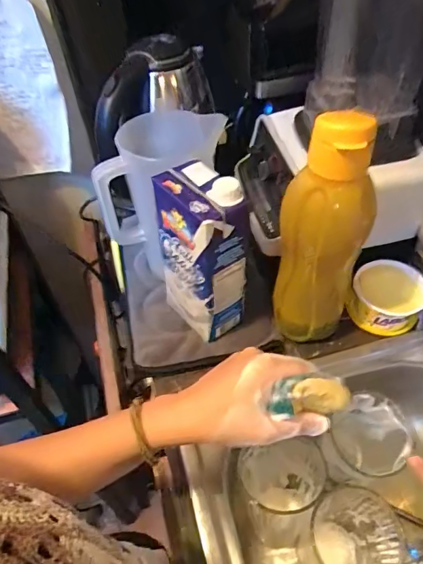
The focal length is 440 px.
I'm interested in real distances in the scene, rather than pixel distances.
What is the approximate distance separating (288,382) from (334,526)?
27.0cm

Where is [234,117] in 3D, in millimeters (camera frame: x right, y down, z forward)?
(36, -254, 677)

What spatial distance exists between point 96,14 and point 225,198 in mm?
436

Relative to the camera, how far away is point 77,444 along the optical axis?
13.91 inches

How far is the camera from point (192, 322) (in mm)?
531

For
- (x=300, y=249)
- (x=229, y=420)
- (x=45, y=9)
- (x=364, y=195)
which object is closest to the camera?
(x=229, y=420)

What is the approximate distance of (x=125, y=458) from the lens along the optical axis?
0.34 metres

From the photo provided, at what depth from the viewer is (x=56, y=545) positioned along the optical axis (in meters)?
0.21

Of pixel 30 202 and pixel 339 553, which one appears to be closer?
pixel 339 553

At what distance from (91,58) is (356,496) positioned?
32.20 inches

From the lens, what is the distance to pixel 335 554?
18.85 inches

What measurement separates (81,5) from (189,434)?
63.7 cm

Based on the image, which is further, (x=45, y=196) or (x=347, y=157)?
(x=45, y=196)

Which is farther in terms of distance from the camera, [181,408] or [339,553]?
[339,553]

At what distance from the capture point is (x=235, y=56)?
0.68 m

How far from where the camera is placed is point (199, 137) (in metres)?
0.50

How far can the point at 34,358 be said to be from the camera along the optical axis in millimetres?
864

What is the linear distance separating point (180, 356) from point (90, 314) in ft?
1.28

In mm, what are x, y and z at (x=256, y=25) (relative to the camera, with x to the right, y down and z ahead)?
(64, -356, 610)

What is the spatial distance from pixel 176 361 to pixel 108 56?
57.6 cm

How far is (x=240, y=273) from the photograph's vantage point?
0.48m

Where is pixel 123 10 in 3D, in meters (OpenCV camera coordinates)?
(-0.122, -0.379, 0.621)

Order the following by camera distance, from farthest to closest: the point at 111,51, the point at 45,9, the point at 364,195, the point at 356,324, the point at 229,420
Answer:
the point at 111,51 > the point at 45,9 > the point at 356,324 > the point at 364,195 > the point at 229,420
